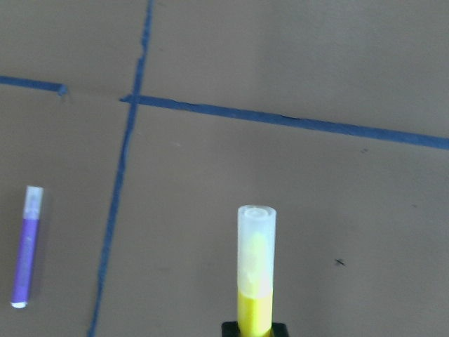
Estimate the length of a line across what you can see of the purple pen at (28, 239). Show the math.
Real size ≈ 13.6 cm
Edges: (19, 308), (35, 187)
Size in the image = sqrt((35 - 19)^2 + (308 - 187)^2) = 122 px
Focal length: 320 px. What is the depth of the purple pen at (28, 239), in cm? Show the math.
Depth = focal length * real size / size in the image = 320 * 13.6 / 122 = 35.7 cm
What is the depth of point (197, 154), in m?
0.339
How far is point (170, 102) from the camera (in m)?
0.349
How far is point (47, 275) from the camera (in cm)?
36.3
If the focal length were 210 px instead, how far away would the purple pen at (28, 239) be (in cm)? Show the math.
Depth = focal length * real size / size in the image = 210 * 13.6 / 122 = 23.4 cm
